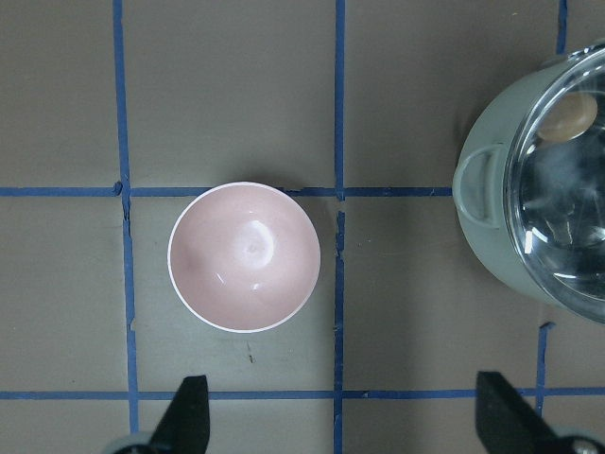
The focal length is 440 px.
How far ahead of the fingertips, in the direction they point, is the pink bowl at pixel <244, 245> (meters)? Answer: 0.329 meters
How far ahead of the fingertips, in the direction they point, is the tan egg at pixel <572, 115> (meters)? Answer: 0.267 meters
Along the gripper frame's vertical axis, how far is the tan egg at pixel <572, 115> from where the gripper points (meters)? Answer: up by 0.137 meters
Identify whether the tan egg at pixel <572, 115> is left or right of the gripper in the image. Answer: right
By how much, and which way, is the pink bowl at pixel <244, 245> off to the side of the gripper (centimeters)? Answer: left by 8.0 centimeters
